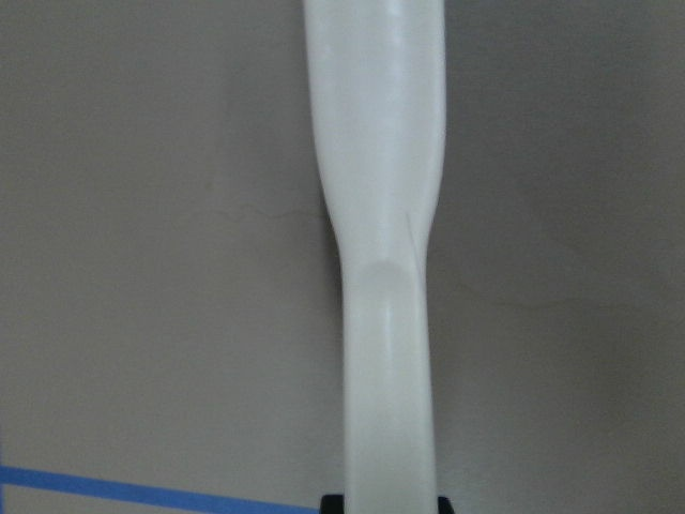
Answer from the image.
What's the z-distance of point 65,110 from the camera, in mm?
Approximately 224 millimetres.

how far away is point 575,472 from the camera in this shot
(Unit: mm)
Depth: 221 millimetres.

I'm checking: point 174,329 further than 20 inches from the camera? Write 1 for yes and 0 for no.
0

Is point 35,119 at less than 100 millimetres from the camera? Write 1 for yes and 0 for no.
0

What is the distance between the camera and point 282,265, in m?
Its depth is about 0.223 metres.

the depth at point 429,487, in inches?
It's roughly 4.6 inches from the lens.

